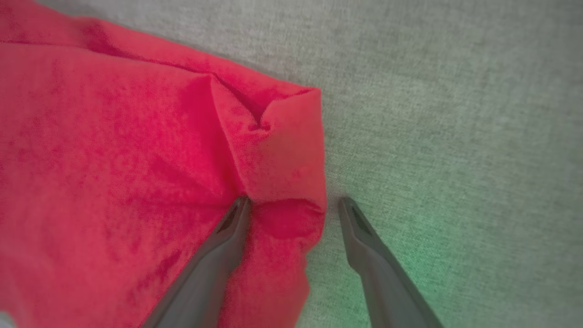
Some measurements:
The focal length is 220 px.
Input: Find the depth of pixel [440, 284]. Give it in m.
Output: 0.092 metres.
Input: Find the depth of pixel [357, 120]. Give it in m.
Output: 0.089 metres.
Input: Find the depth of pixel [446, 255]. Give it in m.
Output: 0.090 metres.
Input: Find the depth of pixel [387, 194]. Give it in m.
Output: 0.090 metres.
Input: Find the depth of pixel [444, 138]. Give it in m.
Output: 0.085 metres.
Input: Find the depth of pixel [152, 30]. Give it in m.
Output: 0.097 metres.
